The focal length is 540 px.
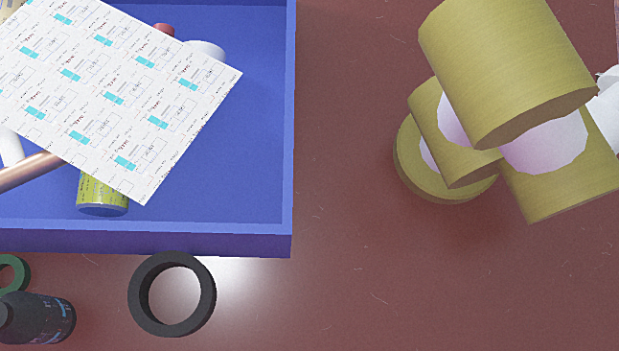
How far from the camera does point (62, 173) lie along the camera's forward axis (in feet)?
2.41

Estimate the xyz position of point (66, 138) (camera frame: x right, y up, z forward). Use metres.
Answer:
(-0.278, 0.042, 0.597)

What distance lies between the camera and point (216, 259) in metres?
0.71

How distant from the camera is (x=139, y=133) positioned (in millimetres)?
611

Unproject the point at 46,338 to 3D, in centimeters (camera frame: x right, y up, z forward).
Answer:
(-30.9, -19.1, 61.3)

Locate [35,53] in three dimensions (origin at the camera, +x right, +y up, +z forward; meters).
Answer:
(-0.339, 0.151, 0.642)

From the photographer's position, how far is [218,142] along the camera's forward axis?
2.487ft

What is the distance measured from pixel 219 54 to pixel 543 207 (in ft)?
1.48

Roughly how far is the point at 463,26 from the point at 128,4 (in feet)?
1.85

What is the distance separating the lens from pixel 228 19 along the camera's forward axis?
0.82m

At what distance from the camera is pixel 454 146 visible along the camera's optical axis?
622 millimetres

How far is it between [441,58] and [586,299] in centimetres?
42.9

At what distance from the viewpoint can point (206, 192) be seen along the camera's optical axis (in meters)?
0.74

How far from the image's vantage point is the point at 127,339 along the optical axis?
0.68 meters

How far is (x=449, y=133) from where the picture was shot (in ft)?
1.99
